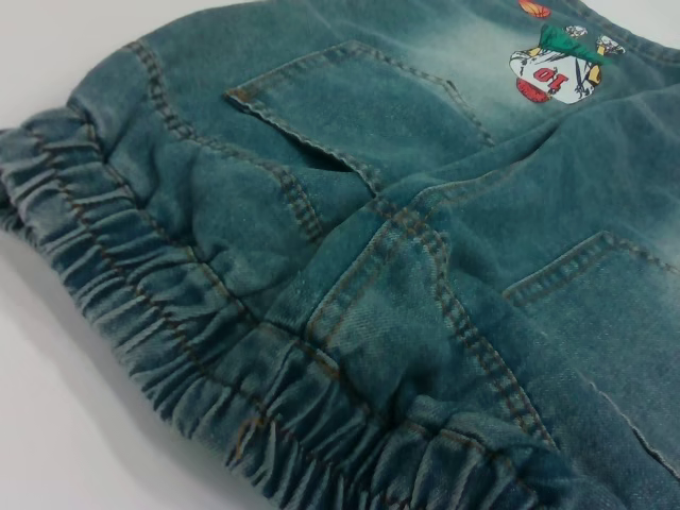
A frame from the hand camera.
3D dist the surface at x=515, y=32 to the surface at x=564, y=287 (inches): 10.4
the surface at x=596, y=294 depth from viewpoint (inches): 11.2
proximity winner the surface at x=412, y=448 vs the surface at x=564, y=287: surface at x=412, y=448
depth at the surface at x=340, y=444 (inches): 7.9
